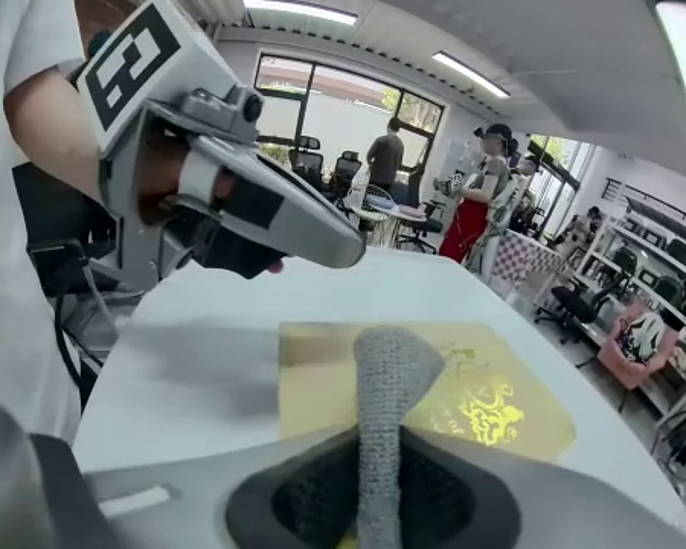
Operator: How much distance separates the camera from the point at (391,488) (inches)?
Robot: 2.6 inches.
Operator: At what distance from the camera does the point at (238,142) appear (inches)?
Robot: Estimated at 5.3 inches.
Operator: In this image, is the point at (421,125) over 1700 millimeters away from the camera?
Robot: Yes.
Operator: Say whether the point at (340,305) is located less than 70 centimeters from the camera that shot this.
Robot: Yes.
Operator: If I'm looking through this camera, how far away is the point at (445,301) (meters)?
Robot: The camera is 0.376 meters from the point at (445,301).
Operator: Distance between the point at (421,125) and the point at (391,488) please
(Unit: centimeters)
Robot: Straight line: 531.3 centimeters.
